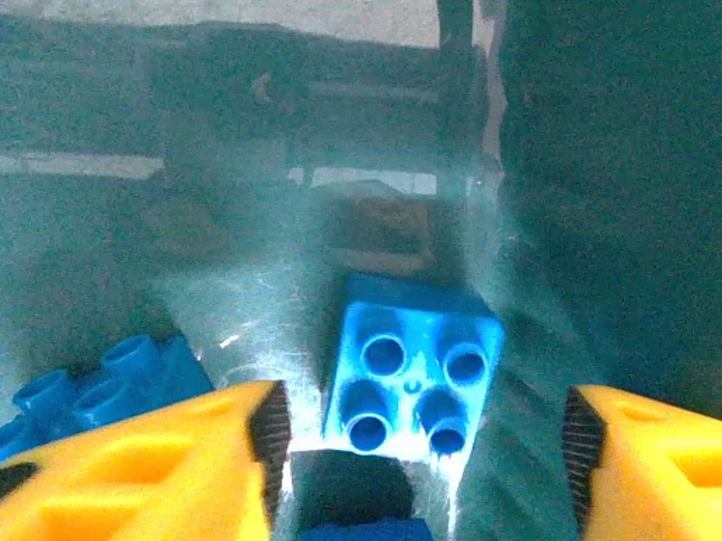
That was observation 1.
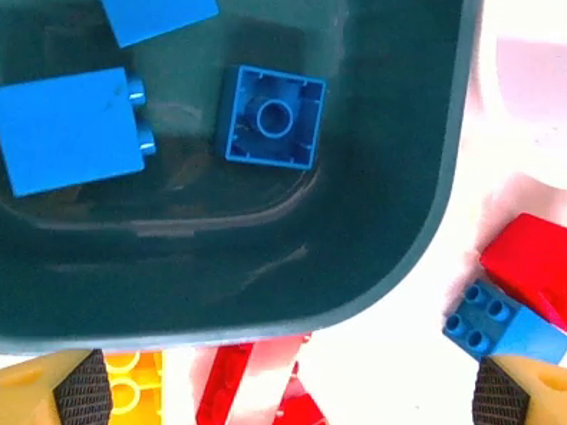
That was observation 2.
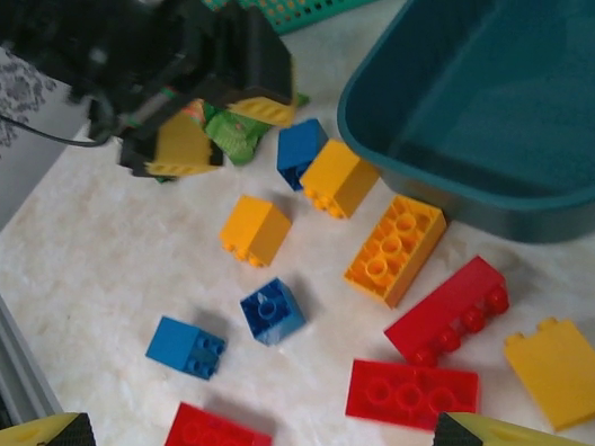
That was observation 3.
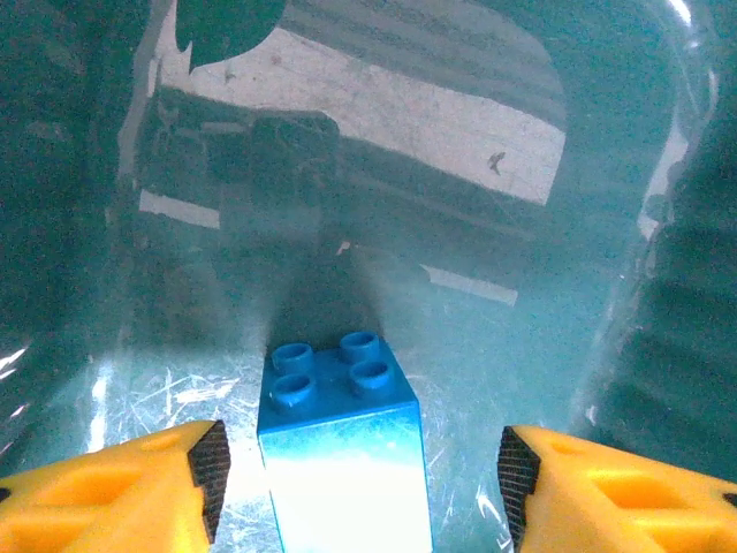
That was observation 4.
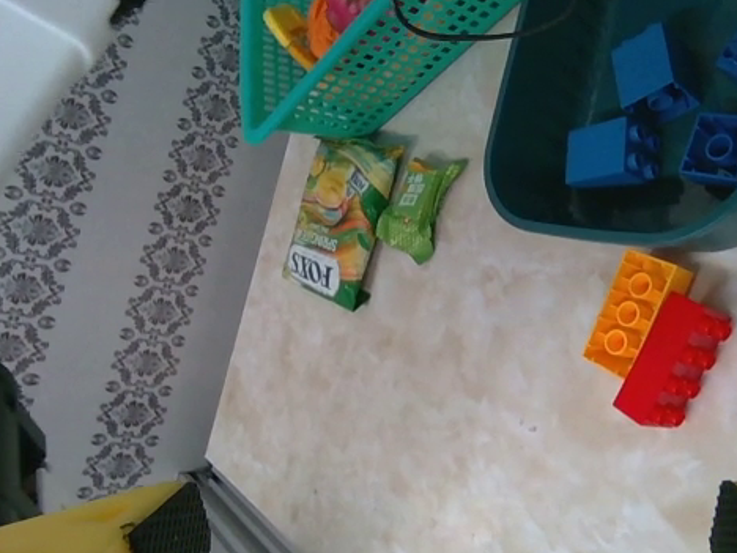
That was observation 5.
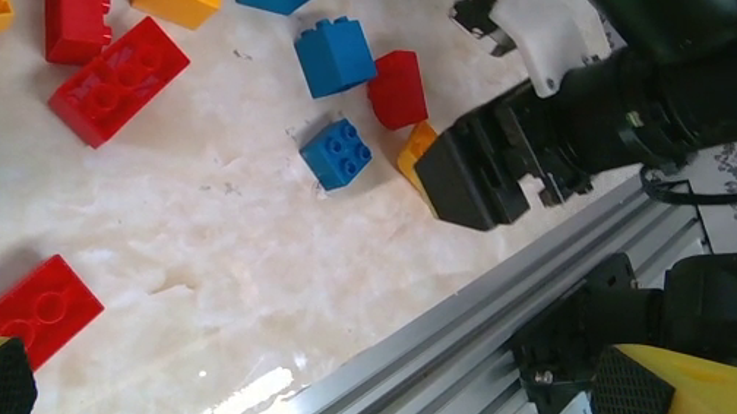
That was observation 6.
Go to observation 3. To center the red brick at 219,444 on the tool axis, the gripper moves 2.7 centimetres left and 14.1 centimetres down.
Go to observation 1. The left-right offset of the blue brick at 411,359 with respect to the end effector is 0.3 centimetres left.
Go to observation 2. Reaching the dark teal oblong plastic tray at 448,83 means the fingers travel 4.6 centimetres right, 2.2 centimetres up and 9.4 centimetres forward.
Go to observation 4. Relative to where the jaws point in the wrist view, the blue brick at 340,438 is 0.8 centimetres up.
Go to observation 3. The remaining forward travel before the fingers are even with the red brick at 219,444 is 12.7 centimetres.
